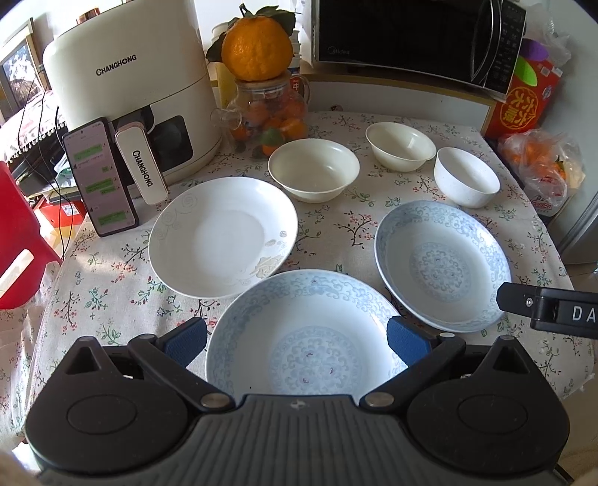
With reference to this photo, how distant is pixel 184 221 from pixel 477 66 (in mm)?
631

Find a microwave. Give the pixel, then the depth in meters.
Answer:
[411,34], 0.363 meters

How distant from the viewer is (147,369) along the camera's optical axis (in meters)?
0.073

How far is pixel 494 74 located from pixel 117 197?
0.735 metres

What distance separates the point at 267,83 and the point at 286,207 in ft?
0.592

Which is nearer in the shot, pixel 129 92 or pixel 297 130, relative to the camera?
pixel 129 92

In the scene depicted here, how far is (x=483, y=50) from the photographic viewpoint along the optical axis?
0.354 meters

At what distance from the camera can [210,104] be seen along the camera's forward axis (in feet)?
1.169

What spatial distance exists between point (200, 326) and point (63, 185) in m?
0.865

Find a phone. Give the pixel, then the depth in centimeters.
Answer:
[98, 175], 28.6 centimeters

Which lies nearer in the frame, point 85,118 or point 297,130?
point 85,118

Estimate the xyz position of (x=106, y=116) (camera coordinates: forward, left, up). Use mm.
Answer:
(254, 237, 171)

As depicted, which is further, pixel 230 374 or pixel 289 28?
pixel 289 28

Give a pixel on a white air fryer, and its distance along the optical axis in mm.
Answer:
(126,100), 254 mm

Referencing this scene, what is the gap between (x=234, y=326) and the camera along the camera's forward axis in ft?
0.798

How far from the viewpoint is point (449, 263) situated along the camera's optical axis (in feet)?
0.965

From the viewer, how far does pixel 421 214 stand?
12.83 inches

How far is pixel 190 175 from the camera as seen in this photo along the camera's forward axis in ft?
1.291

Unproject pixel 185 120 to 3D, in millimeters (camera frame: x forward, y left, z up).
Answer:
(324, 151, 181)

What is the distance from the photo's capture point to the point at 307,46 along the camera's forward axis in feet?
1.384

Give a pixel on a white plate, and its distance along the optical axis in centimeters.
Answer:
(222, 235), 32.5 centimeters
